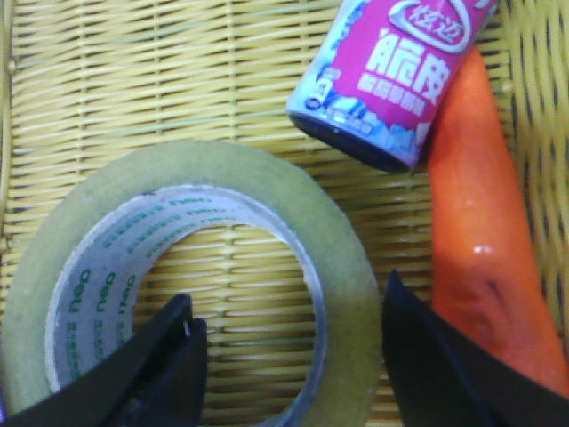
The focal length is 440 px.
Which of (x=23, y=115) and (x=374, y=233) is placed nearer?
(x=374, y=233)

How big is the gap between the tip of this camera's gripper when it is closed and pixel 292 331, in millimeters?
54

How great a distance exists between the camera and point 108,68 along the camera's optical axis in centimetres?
20.1

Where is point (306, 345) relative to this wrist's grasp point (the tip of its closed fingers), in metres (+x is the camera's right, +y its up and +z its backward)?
(0.006, -0.022, -0.050)

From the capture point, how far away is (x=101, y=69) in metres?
0.202

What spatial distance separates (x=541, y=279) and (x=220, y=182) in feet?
0.341

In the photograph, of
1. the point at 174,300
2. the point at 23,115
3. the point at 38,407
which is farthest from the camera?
the point at 23,115

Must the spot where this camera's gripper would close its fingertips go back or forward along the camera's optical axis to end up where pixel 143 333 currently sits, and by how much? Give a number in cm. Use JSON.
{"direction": "back", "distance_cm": 2.5}

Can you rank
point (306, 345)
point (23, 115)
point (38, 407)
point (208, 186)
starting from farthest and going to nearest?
point (23, 115), point (306, 345), point (208, 186), point (38, 407)

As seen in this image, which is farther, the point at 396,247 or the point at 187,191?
the point at 396,247

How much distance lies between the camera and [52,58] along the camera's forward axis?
20.9 centimetres

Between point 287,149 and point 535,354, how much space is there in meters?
0.110

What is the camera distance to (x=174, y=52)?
196 mm

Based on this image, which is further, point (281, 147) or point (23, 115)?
point (23, 115)

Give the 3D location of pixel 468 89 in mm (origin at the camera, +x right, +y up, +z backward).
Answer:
(63, 38, -149)

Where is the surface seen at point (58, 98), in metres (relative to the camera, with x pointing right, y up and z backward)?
(-0.103, 0.048, -0.204)

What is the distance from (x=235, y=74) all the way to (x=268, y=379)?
125 millimetres

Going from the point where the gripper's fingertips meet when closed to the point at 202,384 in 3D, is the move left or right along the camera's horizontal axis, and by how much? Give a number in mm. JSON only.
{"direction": "left", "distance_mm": 23}

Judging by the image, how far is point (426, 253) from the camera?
0.162 metres

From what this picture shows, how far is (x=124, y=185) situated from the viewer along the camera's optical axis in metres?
0.133

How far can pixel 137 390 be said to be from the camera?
7.4 cm

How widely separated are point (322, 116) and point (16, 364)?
112mm

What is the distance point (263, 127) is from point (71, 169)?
8.8cm

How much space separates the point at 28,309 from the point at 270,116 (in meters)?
0.112

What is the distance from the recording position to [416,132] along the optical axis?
0.447 ft

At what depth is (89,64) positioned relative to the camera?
20.3cm

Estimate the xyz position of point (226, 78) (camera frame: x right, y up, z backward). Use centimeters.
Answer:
(-2.4, 5.4, -19.1)
